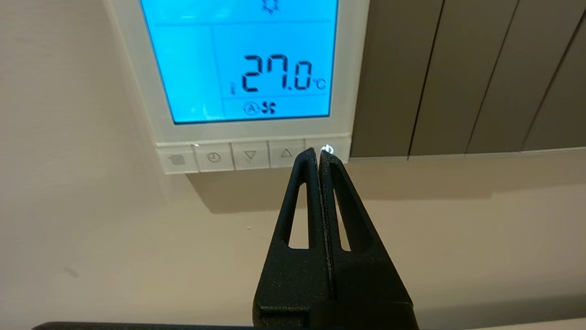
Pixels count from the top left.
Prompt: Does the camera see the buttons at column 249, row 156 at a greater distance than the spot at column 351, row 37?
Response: Yes.

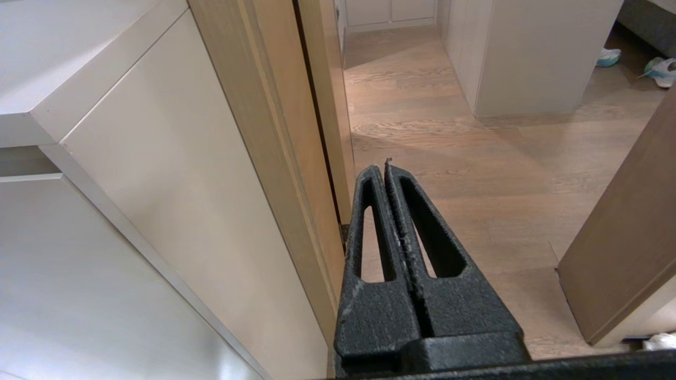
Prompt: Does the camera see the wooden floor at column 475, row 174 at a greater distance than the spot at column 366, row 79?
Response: No.

